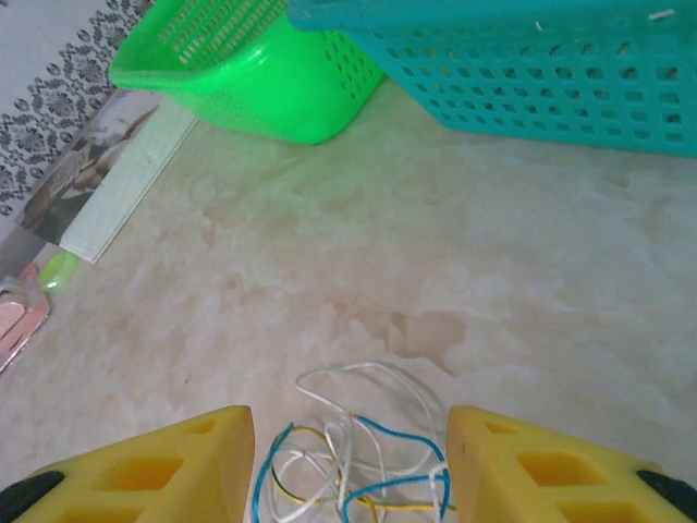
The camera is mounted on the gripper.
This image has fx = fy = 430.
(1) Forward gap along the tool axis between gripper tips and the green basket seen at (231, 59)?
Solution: 0.182 metres
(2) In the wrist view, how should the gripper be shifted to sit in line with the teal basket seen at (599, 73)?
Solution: Right by 0.088 metres, then up by 0.069 metres
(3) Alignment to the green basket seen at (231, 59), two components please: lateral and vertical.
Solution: Left by 0.062 metres, then up by 0.073 metres
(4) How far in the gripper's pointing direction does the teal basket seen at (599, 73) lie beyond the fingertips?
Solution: 0.094 metres
